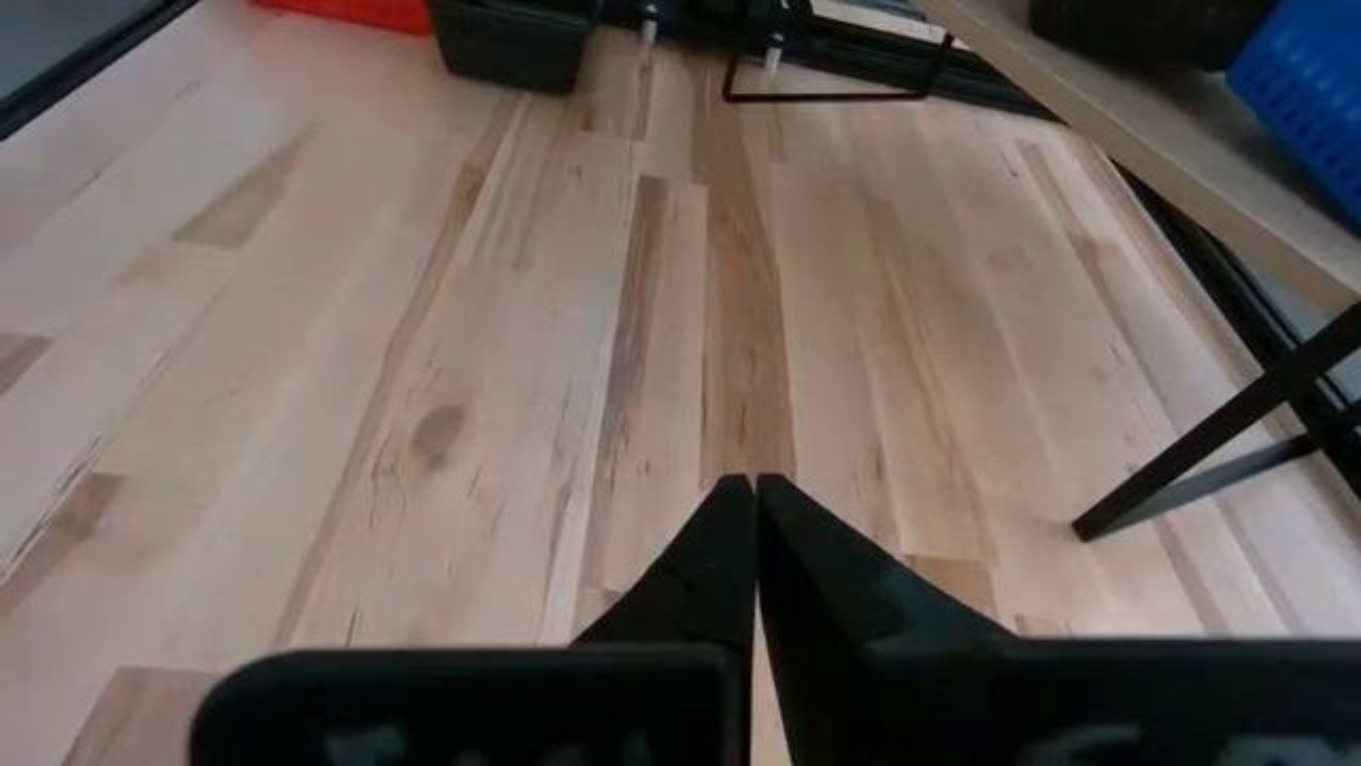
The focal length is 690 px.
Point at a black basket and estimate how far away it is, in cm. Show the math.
Position in the image: (513, 43)
Opposite edges: (441, 46), (583, 46)
Size in the image = 583 − 441 = 142 px
Physical size ≈ 9.6 cm
Distance from the camera = focal length × physical size ÷ size in the image = 690 × 9.6 ÷ 142 = 46.6 cm
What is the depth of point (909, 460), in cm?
32.7
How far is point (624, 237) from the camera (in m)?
0.40
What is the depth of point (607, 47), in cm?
55.3
